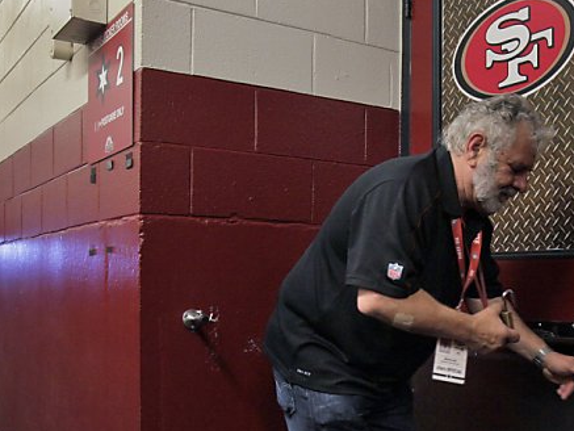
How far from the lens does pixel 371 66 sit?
8.16 ft

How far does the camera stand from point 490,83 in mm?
2162

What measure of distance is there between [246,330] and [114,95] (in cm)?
79

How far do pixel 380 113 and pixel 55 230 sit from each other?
1.27 meters

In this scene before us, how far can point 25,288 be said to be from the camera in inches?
127

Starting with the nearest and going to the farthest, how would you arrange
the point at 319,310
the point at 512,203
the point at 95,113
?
the point at 319,310
the point at 512,203
the point at 95,113

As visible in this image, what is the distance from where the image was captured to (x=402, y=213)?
5.19ft

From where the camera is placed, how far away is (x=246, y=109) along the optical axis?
88.7 inches

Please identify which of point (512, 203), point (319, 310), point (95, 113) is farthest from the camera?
point (95, 113)

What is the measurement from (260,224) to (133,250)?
1.24 ft

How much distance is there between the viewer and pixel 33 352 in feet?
10.0

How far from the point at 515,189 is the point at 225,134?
2.97 ft

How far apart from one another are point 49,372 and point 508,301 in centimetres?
179

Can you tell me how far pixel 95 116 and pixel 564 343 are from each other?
1583 mm

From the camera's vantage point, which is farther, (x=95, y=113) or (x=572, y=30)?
(x=95, y=113)

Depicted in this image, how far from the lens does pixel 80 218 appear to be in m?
2.54

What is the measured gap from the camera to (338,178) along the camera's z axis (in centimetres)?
239

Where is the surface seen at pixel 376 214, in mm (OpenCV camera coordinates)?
(199, 0, 1593)

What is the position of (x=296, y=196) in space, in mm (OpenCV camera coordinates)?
(36, -55, 2305)

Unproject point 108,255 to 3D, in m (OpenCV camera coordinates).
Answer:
(-0.52, 0.13, 2.28)

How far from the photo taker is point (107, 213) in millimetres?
2305

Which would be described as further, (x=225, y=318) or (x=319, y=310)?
(x=225, y=318)

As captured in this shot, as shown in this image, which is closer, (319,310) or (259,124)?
(319,310)
